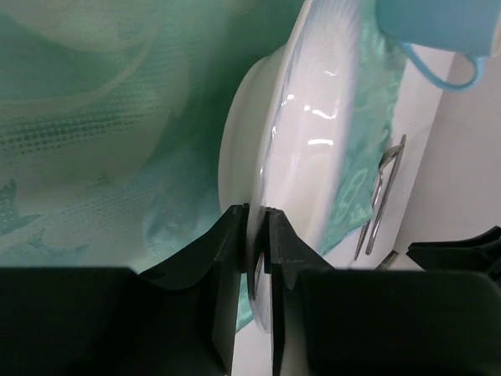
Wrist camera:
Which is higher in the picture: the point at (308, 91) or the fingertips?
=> the point at (308, 91)
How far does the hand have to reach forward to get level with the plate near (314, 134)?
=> 4.3 in
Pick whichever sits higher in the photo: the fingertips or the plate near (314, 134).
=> the plate near (314, 134)
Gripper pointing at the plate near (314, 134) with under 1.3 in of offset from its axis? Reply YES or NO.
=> NO
